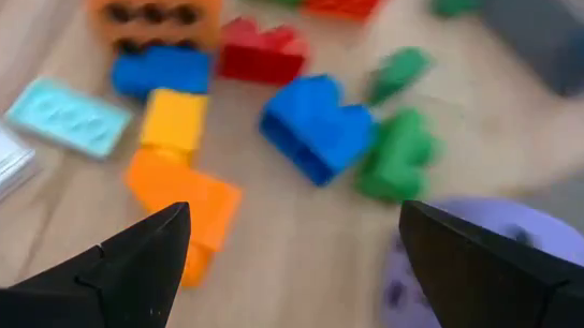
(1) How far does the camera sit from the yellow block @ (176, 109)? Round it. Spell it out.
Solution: eight inches
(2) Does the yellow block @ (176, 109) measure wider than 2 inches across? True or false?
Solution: false
